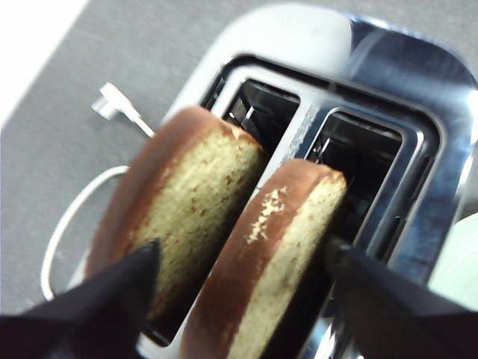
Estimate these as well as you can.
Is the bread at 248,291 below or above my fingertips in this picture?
below
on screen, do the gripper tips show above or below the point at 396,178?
below
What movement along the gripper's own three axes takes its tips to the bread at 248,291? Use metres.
0.00 right, 0.00 down, 0.02 back
